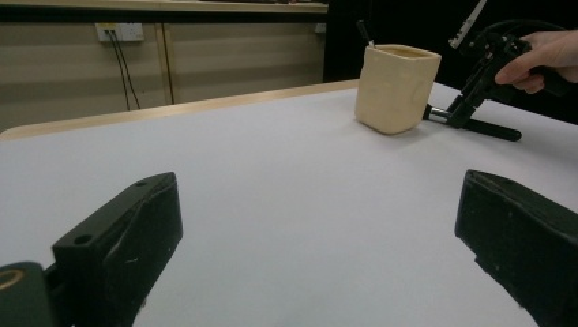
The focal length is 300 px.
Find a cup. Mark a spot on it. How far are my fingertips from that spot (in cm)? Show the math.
Where the fingertips would meet: pixel (316, 180), depth ~ 11.2 cm
Cup: pixel (400, 66), depth ~ 36.7 cm
Forward = object depth - fingertip depth = 36.7 - 11.2 = 25.5 cm
Right of the fingertips ~ 12.9 cm
Down from the fingertips ~ -12.8 cm
Total distance = sqrt(forward**2 + right**2 + down**2) = sqrt(25.5**2 + 12.9**2 + (-12.8)**2) = 31.3 cm
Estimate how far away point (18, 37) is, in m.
1.048
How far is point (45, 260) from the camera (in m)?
0.204
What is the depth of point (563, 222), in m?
0.063
